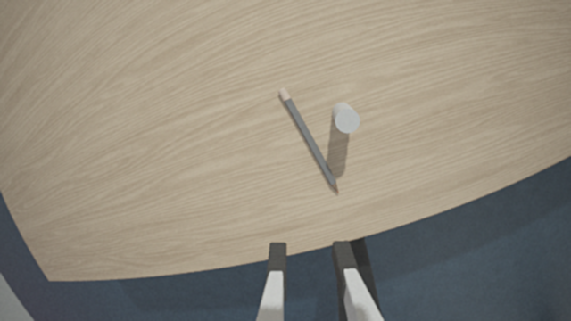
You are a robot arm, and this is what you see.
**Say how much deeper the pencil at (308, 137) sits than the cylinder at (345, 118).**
Approximately 6.2cm

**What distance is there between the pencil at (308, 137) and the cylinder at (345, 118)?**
Approximately 7.0cm

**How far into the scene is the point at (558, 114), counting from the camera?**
Approximately 25.6cm

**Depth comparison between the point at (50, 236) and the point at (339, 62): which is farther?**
The point at (50, 236)

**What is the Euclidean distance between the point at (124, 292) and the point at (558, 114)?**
Approximately 216.6cm

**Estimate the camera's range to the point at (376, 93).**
Approximately 29.1cm

